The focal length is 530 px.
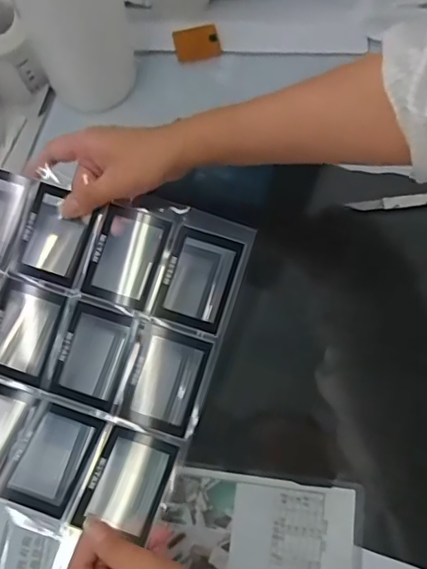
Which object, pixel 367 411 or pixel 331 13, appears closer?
pixel 331 13

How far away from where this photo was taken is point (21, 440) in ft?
1.42

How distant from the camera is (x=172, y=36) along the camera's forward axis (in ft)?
1.96

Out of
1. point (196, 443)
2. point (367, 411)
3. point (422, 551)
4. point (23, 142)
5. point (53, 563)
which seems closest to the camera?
point (53, 563)

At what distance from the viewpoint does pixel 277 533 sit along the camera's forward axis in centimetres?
45.4

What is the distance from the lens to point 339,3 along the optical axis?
60.2cm

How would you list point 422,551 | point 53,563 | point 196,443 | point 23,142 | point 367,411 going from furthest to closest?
point 196,443 → point 367,411 → point 23,142 → point 422,551 → point 53,563

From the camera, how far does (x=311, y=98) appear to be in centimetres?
40.0

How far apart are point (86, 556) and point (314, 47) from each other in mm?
552

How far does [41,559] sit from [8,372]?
0.16 m

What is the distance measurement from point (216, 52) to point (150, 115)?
10.2 centimetres

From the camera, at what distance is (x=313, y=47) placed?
0.60m

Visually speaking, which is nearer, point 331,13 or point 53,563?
point 53,563

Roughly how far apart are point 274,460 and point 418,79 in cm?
68.4

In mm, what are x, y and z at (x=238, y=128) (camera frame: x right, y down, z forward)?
(20, -126, 427)

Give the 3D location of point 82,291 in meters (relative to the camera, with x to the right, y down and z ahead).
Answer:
(-0.117, 0.006, 0.466)

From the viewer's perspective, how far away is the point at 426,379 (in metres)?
0.68

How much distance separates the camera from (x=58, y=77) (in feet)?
1.82

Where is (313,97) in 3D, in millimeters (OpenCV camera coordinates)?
(75, -141, 399)

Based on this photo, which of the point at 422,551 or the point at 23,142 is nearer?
the point at 422,551

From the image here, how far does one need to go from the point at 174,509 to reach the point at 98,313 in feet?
0.61

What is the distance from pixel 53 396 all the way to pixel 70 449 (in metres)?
0.05

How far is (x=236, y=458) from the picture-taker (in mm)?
875
